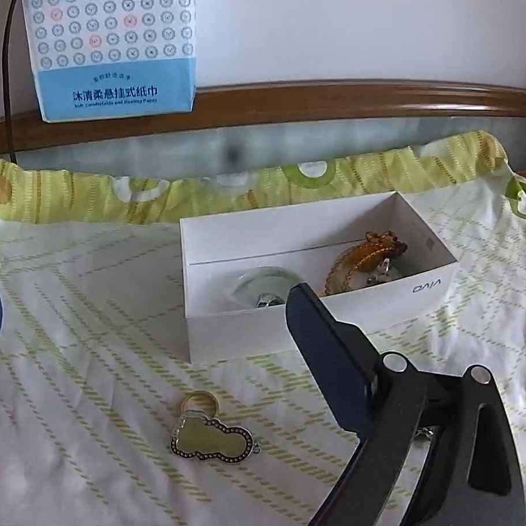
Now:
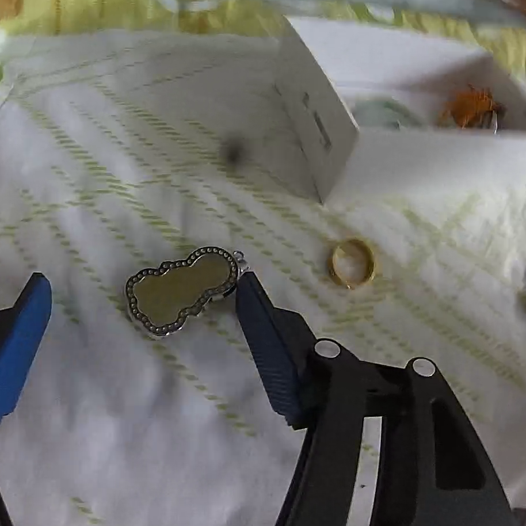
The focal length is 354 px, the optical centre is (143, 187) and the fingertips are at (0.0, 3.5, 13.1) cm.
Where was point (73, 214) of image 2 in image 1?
[23, 362]
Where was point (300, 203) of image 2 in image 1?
[172, 362]
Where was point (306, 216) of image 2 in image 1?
[174, 371]
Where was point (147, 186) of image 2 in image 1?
[71, 347]
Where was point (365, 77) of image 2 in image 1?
[250, 251]
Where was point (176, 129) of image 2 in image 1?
[100, 308]
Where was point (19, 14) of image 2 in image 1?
[10, 201]
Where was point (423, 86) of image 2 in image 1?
[323, 242]
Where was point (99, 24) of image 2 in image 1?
[67, 215]
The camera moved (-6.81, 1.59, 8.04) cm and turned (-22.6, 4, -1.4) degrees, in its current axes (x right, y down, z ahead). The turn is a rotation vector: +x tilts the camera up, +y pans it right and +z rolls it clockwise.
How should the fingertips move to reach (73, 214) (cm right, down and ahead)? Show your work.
Same point in image 1: (23, 362)
Lens distortion: too large to triangulate
Depth ≈ 15.0 cm
Right of the camera = (x − centre x) × depth / focal length = (73 − 143) × 15.0 / 354 = -3.0 cm
Down from the camera = (y − centre y) × depth / focal length = (214 − 187) × 15.0 / 354 = 1.1 cm
From the fingertips = (right, down, depth) − fingertips = (-3.0, 1.1, 15.0) − (0.0, 3.5, 13.1) = (-3.0, -2.4, 1.9) cm
Would the fingertips close on that exact spot? no
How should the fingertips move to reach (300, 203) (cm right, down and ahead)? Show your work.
Same point in image 1: (172, 362)
Lens distortion: noticeable, but triangulation still works here
Without the rotation = (172, 362) rotated by (22.6, -4, 1.4) degrees = (143, 210)
Shift in x = 143 − 300 = -157 px
Pixels from centre = 143 − 143 = 0 px
Depth = (focal length × move right − pixels from centre × move ahead) / shift = (354 × (-6.81) − 0 × 8.04) / (-157) = (-2410.74 − 0) / (-157) = -2410.74 / (-157) = 15.4 cm
Right of the camera ≈ 7.3 cm
Down from the camera ≈ 0.7 cm
From the fingertips = (right, down, depth) − fingertips = (7.3, 0.7, 15.4) − (0.0, 3.5, 13.1) = (7.3, -2.8, 2.3) cm
Would the fingertips close on that exact spot? no
